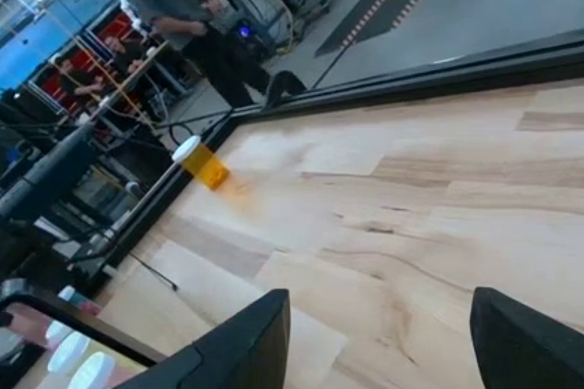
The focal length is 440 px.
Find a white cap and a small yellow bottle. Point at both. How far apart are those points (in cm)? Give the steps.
White cap: pixel (90, 380), depth ~ 25.8 cm
Small yellow bottle: pixel (195, 158), depth ~ 60.6 cm
Offset across the image ~ 19.4 cm
Depth offset = 60.6 - 25.8 = 34.8 cm
Straight-line distance = sqrt(offset across the image**2 + depth offset**2) = sqrt(19.4**2 + 34.8**2) = 39.8 cm
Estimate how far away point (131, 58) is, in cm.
396.2
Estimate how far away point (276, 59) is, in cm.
419.4
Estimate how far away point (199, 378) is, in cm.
6.2
